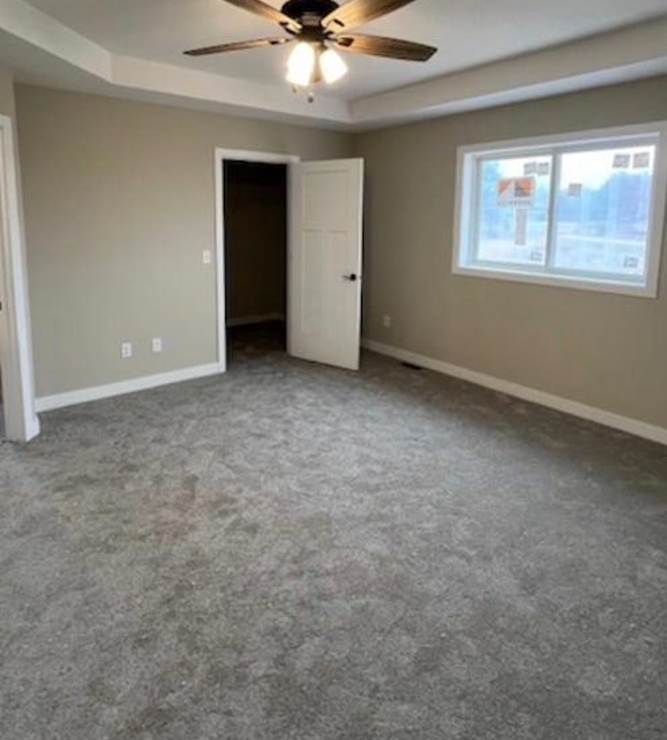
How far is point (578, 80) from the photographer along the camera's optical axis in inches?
142

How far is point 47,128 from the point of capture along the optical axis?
3.89 meters

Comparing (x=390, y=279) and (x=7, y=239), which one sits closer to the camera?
(x=7, y=239)

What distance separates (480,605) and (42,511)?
219 cm

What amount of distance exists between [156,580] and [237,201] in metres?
5.90

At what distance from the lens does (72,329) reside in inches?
170

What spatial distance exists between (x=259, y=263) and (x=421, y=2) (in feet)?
16.8

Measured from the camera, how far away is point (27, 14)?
2.77 m

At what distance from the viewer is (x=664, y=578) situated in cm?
252

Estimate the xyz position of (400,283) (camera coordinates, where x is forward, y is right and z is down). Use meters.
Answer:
(5.74, 0.70, -0.91)

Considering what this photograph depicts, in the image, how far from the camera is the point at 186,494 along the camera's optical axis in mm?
3093

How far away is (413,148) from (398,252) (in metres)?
1.03

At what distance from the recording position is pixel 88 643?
2.05 m

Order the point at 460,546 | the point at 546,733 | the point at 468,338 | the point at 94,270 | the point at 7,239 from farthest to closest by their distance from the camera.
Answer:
the point at 468,338, the point at 94,270, the point at 7,239, the point at 460,546, the point at 546,733

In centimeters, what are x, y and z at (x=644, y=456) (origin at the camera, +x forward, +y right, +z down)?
(372, 201, 55)

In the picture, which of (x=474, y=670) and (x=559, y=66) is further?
(x=559, y=66)

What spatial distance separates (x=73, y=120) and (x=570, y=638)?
444cm

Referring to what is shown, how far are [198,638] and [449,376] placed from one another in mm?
3728

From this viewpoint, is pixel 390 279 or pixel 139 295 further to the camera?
pixel 390 279

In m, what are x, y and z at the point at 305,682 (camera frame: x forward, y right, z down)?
(1.93, -0.10, 1.04)

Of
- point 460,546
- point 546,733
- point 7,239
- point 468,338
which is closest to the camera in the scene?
point 546,733

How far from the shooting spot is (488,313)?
4.95 meters

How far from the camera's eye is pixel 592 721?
1835 mm
